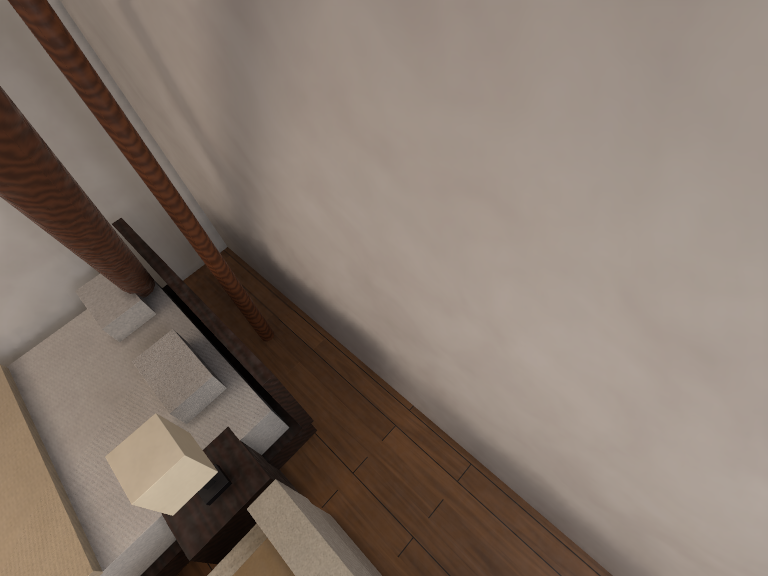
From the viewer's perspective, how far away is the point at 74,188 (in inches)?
51.62

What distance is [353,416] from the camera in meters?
2.610

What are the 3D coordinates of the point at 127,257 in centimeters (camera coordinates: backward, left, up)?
(-204.0, 123.0, 14.6)

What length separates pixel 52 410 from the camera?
2.376 metres

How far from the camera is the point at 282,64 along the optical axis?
3.409ft

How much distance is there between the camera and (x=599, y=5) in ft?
1.566

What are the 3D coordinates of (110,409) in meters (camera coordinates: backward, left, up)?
(-2.324, 1.493, -0.663)

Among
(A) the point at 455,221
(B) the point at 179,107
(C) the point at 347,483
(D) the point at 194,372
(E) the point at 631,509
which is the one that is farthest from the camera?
(C) the point at 347,483

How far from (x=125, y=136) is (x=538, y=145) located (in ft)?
5.559

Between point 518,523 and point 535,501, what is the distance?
0.182 metres

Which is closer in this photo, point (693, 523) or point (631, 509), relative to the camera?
point (693, 523)

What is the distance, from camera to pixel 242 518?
198.4cm

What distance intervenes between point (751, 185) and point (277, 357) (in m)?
2.772

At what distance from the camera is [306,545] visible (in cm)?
147.7

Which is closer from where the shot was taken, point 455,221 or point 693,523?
point 455,221

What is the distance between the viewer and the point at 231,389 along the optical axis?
228.2cm

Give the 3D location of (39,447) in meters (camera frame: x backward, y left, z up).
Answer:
(-2.205, 1.785, -0.827)

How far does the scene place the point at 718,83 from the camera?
0.448 meters

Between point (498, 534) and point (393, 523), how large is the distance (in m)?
0.535

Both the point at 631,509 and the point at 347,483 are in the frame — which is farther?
the point at 347,483

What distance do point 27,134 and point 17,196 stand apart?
0.227 meters

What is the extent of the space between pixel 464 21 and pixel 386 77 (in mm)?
225

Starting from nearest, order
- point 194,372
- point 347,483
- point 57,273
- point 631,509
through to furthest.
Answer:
1. point 631,509
2. point 194,372
3. point 347,483
4. point 57,273
